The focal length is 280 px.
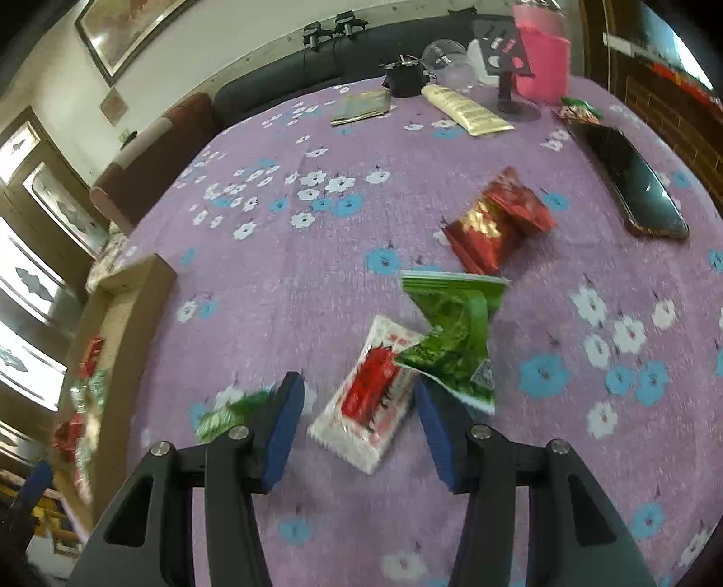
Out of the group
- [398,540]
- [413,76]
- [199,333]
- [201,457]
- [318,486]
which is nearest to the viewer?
[201,457]

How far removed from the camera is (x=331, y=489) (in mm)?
114

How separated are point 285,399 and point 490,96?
0.417 metres

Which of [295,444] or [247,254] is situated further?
[247,254]

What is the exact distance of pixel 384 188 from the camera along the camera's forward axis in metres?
0.213

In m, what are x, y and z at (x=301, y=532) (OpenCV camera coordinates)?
(-0.030, 0.116, 0.104)

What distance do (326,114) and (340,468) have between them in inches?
18.19

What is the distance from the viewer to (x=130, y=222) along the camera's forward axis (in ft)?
3.107

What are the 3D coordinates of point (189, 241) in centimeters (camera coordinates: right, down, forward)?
(-20.6, -7.8, 28.3)

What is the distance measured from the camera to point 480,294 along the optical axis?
0.107 metres

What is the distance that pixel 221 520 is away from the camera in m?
0.044

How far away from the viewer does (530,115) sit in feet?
0.726

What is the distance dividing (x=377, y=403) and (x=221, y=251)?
0.689 feet

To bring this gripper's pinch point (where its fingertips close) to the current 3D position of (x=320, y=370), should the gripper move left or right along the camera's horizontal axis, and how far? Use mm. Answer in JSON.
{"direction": "left", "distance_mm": 23}

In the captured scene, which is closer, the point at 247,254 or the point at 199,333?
the point at 199,333

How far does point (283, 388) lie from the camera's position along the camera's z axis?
0.105 metres

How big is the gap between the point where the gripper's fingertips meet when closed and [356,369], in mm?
14

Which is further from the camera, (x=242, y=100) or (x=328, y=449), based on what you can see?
(x=242, y=100)

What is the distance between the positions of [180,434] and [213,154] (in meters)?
0.537

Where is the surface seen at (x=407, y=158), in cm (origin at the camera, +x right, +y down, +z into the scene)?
(4.4, -13.6, 22.8)

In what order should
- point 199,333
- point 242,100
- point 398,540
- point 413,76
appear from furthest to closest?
point 242,100 → point 413,76 → point 199,333 → point 398,540

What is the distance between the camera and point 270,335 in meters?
0.174

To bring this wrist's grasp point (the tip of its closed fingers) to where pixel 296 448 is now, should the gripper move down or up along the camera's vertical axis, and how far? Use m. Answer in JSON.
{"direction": "down", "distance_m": 0.039}

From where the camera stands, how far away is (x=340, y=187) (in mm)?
232

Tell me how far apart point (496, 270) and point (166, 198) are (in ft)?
1.847

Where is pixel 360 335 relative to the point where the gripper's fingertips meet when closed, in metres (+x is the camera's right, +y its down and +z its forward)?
(-0.001, -0.020, 0.025)

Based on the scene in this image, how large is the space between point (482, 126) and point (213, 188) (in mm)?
362
